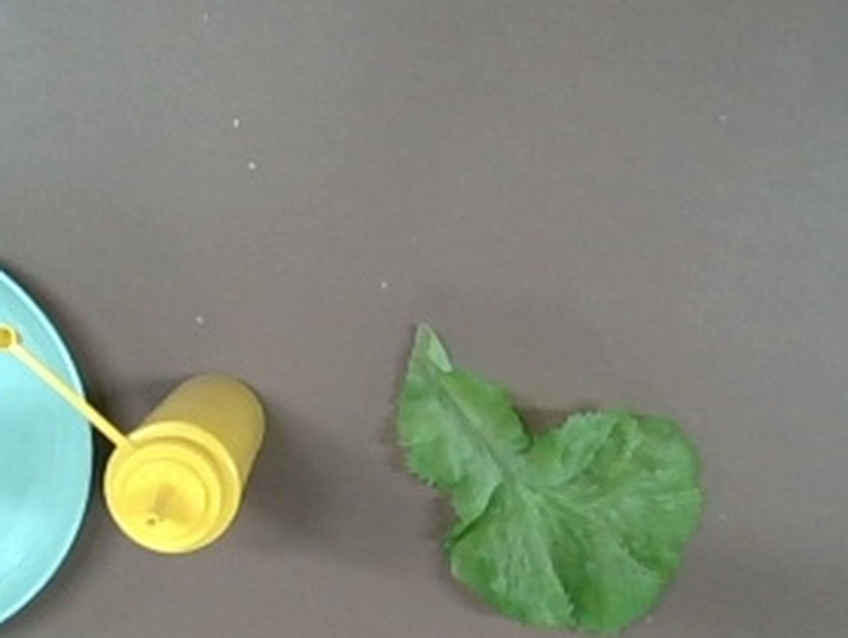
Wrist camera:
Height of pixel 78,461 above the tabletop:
1.7 centimeters.
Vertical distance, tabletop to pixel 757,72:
0.0 centimeters.
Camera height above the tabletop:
55.0 centimeters.
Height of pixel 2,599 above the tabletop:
2.2 centimeters.
